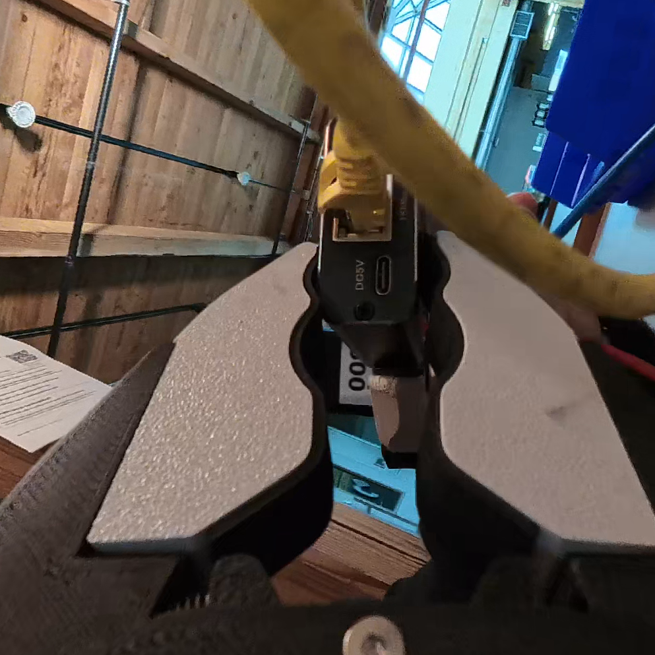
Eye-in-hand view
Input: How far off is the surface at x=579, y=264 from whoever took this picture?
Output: About 0.07 meters.
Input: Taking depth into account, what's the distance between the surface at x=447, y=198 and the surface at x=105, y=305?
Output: About 4.26 meters.
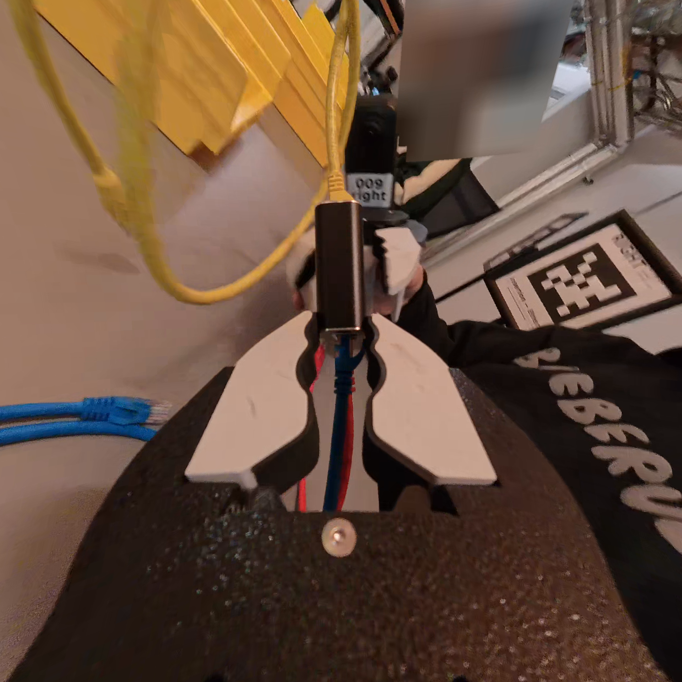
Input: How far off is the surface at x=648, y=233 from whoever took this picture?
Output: About 2.51 meters.
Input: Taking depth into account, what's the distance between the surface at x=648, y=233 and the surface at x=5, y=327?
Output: About 3.84 meters.
